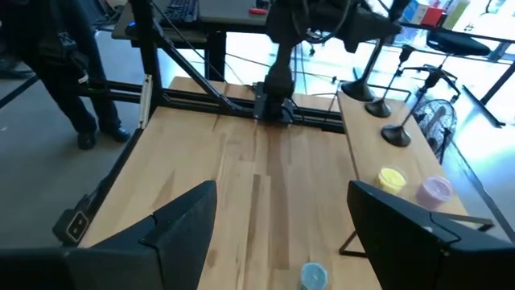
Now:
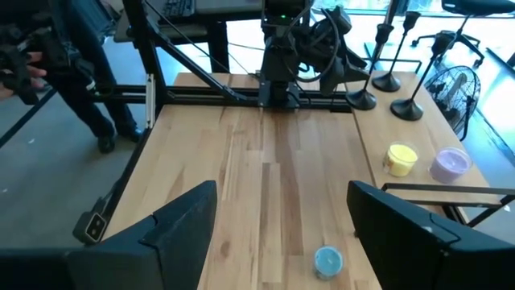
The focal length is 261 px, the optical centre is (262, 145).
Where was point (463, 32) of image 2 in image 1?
[443, 68]
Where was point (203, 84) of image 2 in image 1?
[200, 91]
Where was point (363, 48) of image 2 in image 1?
[351, 72]
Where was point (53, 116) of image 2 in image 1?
[33, 105]
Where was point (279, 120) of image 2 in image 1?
[272, 134]
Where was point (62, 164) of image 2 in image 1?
[35, 157]
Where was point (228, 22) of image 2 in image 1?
[228, 33]
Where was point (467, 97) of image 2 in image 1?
[445, 128]
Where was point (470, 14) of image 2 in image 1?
[450, 53]
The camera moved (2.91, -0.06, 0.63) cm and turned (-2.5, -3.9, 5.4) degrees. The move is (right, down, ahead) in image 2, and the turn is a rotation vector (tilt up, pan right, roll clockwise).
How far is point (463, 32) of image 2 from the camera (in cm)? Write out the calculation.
Same point in image 1: (443, 68)
Lens distortion: small
Corrected for the turn = (443, 68) rotated by (2.5, 3.9, -5.4) degrees = (465, 32)
Parallax in x = 465 - 463 = 2 px, too small to triangulate
Estimated depth ≈ 295.6 cm
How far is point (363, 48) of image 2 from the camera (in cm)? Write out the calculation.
Same point in image 1: (351, 72)
Lens distortion: small
Corrected for the turn = (351, 72) rotated by (2.5, 3.9, -5.4) degrees = (365, 48)
Parallax in x = 365 - 363 = 2 px, too small to triangulate
Estimated depth ≈ 284.8 cm
